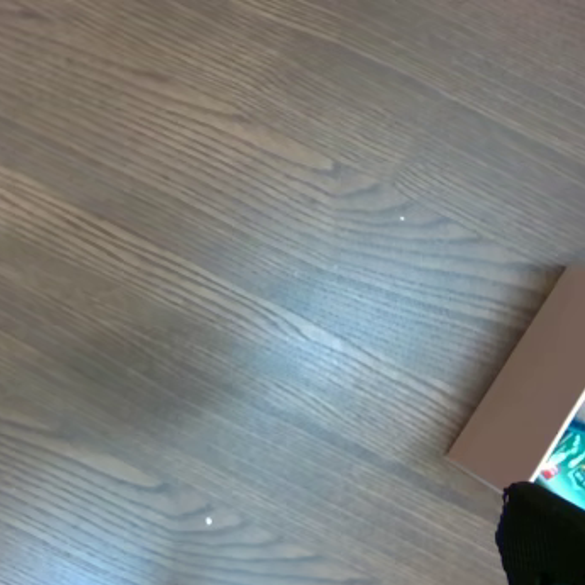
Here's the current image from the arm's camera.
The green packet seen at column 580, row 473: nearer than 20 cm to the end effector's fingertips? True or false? False.
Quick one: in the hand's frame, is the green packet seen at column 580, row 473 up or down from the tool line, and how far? Down by 22.1 cm.
